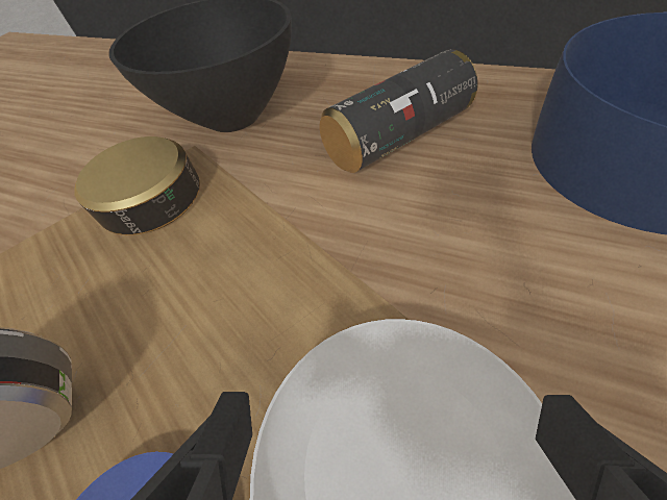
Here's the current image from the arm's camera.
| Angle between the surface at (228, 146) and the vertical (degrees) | 90 |
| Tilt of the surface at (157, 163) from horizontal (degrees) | 0 |
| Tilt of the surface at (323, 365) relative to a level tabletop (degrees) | 47 |
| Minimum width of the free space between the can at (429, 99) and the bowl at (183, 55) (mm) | 57 |
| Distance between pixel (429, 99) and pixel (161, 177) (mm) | 212 |
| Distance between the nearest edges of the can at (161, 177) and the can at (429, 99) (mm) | 108 |
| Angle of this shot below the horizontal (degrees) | 53 |
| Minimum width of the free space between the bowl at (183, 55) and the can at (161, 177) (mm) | 25 |
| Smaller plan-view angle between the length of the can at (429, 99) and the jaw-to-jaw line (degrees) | 37 |
